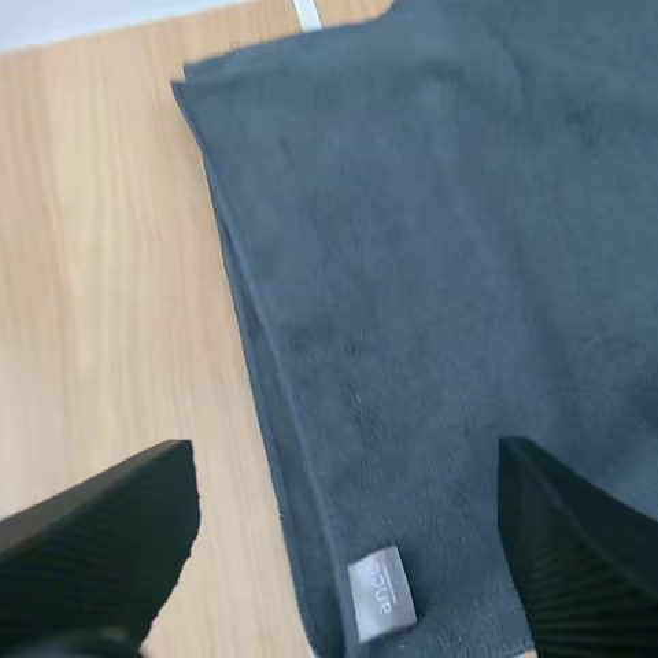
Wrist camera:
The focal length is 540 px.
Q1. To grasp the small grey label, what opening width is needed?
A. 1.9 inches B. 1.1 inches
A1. B

